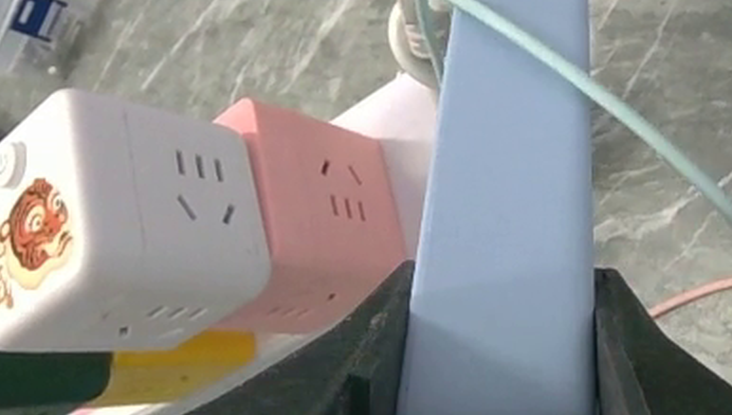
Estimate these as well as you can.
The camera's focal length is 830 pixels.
The image puts the spot at pixel (181,273) at a depth of 23 centimeters.
Of the pair the spot at pixel (653,359) and the spot at pixel (586,199), the one farther out is the spot at pixel (586,199).
The spot at pixel (564,198) lies at a distance from the spot at pixel (695,311) of about 15 centimeters.
The spot at pixel (74,347) appears at a camera distance of 25 centimeters.
From the viewpoint of this photo, the spot at pixel (275,287) is 27 centimeters away.
Compared with the spot at pixel (564,198), the spot at pixel (695,311) is farther from the lens by 12 centimeters.
